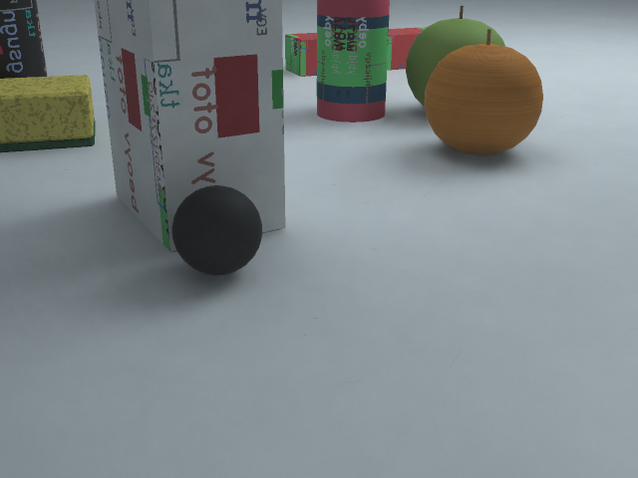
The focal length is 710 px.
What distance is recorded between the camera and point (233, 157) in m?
0.340

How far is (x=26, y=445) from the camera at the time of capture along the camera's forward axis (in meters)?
0.213

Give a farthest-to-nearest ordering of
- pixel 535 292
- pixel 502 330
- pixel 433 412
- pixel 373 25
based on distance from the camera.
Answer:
1. pixel 373 25
2. pixel 535 292
3. pixel 502 330
4. pixel 433 412

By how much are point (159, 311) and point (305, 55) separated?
20.23 inches

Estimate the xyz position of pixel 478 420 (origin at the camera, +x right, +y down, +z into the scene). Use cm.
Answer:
(5.0, 5.8, 22.5)

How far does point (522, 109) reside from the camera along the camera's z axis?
0.455 m

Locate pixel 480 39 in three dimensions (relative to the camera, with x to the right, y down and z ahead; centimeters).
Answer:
(12.6, -15.6, 55.3)

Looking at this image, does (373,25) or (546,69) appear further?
(546,69)

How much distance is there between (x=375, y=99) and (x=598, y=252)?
276 mm

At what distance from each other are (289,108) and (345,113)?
0.225 feet

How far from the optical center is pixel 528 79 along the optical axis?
45.6 cm

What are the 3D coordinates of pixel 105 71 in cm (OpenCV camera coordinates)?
(-11.4, -9.0, 37.9)

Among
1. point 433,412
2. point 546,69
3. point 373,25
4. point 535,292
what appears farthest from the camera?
point 546,69

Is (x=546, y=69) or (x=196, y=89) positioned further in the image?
(x=546, y=69)

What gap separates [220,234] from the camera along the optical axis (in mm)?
296

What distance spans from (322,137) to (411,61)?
110 mm

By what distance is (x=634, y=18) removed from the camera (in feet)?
4.224

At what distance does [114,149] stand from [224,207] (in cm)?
12.9

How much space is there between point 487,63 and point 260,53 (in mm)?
186

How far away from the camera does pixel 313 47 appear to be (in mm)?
749

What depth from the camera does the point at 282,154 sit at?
1.158 feet

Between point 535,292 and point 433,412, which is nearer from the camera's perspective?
point 433,412

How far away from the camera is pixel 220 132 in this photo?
0.332 metres
